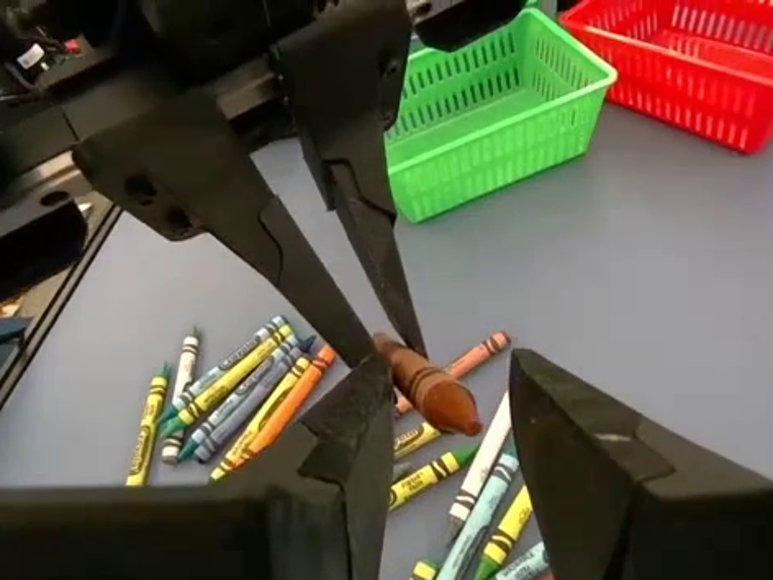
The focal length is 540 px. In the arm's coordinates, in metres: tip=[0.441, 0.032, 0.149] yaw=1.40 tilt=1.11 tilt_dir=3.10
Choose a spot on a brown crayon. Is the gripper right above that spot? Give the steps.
Brown crayon: pixel (444, 402)
Going straight down, the gripper lands at: (516, 571)
Error right in the image ≈ 0.001 m
Error up in the image ≈ -0.012 m (as if seen from straight overhead; perspective puts the point's pixel above the landing spot)
Image right, in the arm's axes = (cos(yaw), sin(yaw)) = (cos(1.40), sin(1.40)) = (0.170, 0.985)
Image up, in the arm's axes = (-sin(yaw), cos(yaw)) = (-0.985, 0.170)
Move = error right · image right + error up · image up = 0.001 · (0.170, 0.985) + (-0.012) · (-0.985, 0.170) = (0.012, -0.001) m
Goal = tip + move = (0.441, 0.032) + (0.012, -0.001) = (0.453, 0.031) m
Length of the move = √(0.012² + (-0.001)²) = 0.012 m
Lined up (within 0.02 m)? 0.012 < 0.02, so yes
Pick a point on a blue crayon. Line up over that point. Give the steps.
Blue crayon: pixel (474, 533)
Going straight down, the gripper lands at: (516, 571)
Error right in the image ≈ -0.015 m
Error up in the image ≈ 0.016 m
Image right, in the arm's axes = (cos(yaw), sin(yaw)) = (cos(1.40), sin(1.40)) = (0.170, 0.985)
Image up, in the arm's axes = (-sin(yaw), cos(yaw)) = (-0.985, 0.170)
Move = error right · image right + error up · image up = -0.015 · (0.170, 0.985) + 0.016 · (-0.985, 0.170) = (-0.018, -0.012) m
Goal = tip + move = (0.441, 0.032) + (-0.018, -0.012) = (0.423, 0.020) m
Length of the move = √((-0.018)² + (-0.012)²) = 0.022 m
Lined up already (within 0.02 m)? 0.022 ≥ 0.02, so no
